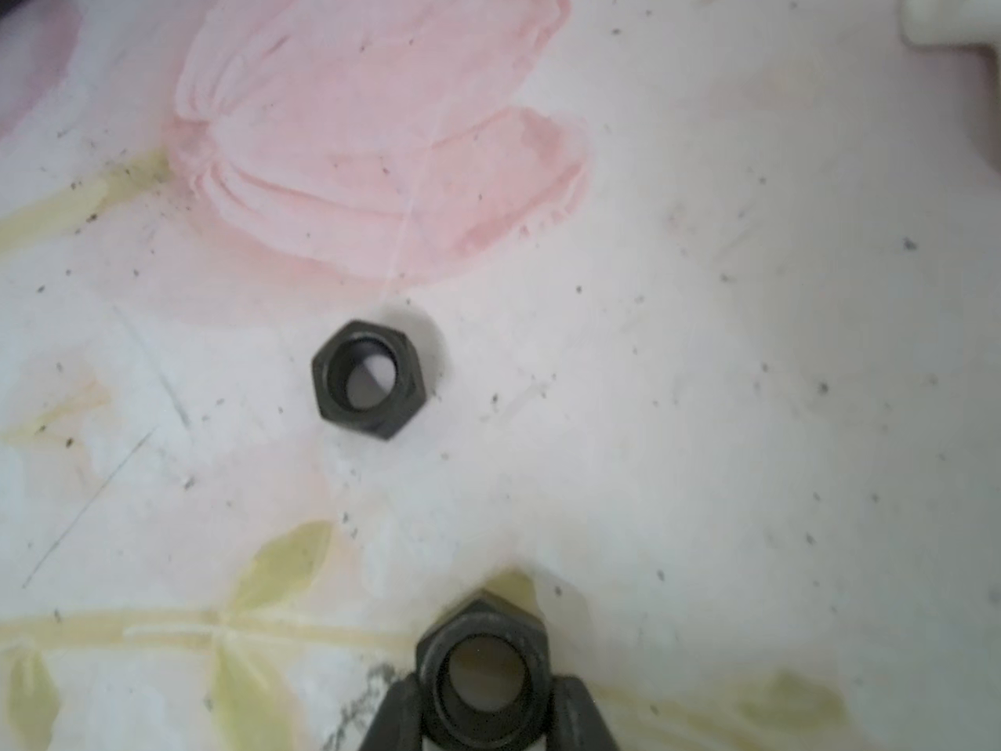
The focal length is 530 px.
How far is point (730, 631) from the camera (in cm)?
10.1
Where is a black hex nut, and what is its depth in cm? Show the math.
Pixel: (364, 340)
Opposite edges: (312, 361), (426, 395)
Span in pixels = √((426 - 312)² + (395 - 361)²) = 119 px
Real span ≈ 2.5 cm
Distance = focal length · real span / span in pixels = 530 · 2.5 / 119 = 11.1 cm
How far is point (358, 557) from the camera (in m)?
0.111
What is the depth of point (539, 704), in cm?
9.1
